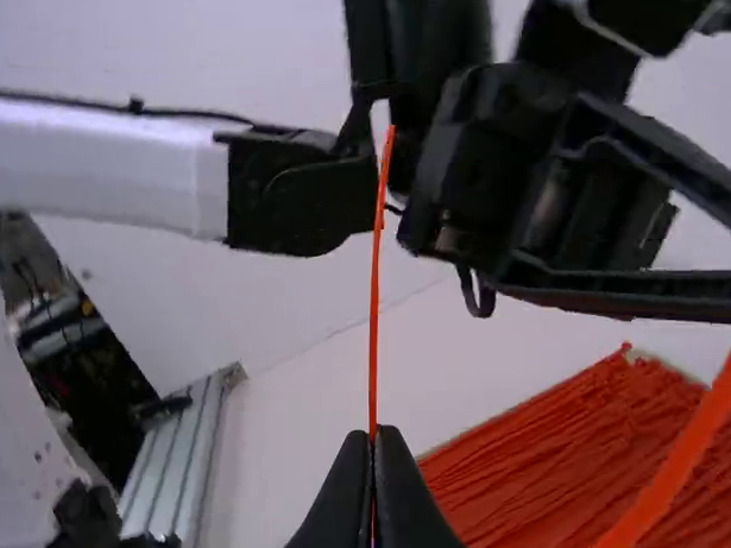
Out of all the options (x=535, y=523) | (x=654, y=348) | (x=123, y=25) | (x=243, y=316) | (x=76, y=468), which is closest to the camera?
(x=76, y=468)

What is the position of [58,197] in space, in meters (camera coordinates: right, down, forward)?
(-0.154, -0.038, 0.234)

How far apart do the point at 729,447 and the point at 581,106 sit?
38.0cm

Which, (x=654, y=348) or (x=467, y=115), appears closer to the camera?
(x=467, y=115)

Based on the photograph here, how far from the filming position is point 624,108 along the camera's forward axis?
0.420 feet

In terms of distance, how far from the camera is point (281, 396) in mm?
756

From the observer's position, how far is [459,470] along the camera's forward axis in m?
0.468

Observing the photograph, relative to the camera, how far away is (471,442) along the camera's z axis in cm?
49.2

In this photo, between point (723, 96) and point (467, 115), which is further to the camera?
point (723, 96)

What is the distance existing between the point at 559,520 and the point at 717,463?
131 millimetres

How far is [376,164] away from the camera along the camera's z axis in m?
0.219

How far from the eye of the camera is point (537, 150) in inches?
5.64

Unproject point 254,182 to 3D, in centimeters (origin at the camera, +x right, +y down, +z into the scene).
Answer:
(-5.2, -4.3, 22.1)

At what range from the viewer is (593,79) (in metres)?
0.157

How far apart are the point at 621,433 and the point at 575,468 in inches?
2.18

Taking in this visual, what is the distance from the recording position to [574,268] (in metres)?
0.141

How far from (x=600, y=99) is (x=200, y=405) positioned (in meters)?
0.766

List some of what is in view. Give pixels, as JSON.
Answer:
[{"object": "strap", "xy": [376, 290]}]
